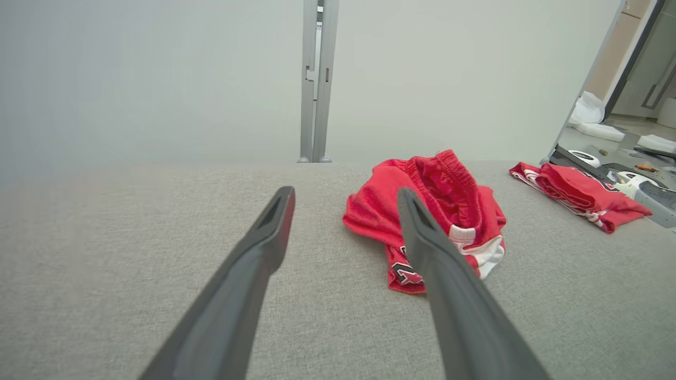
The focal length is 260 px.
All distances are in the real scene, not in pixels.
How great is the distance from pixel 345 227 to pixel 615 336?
29.3 centimetres

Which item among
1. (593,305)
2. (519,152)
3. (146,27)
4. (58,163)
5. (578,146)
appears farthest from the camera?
(578,146)

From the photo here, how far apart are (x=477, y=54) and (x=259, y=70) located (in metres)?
0.64

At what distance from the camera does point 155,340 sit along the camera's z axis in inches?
7.45

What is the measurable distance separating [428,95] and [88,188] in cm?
82.4

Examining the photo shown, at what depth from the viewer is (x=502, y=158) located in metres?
1.01

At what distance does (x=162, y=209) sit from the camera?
31.8 centimetres

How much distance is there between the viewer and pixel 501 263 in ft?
0.96

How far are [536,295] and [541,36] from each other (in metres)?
0.89

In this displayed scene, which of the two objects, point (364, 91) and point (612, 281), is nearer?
point (612, 281)

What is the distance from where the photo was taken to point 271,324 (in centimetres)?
21.0

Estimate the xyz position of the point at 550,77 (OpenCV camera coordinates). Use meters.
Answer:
(0.740, -0.362, 0.866)

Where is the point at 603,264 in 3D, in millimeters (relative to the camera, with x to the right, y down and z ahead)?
(343, 108, 314)

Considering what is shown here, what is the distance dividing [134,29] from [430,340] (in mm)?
783

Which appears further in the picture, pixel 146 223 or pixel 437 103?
pixel 437 103

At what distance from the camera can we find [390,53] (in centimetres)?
70.4

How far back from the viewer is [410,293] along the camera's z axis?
0.25m

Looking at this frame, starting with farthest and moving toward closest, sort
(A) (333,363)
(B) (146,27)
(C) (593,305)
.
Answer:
(B) (146,27) → (C) (593,305) → (A) (333,363)

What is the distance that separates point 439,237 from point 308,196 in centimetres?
29.7

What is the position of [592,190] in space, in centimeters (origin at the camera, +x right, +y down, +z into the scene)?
(45.7, 1.6, 44.1)

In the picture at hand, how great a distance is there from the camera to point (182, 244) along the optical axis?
0.889 ft

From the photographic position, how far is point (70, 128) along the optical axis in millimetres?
612

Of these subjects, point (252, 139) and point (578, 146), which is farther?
point (578, 146)
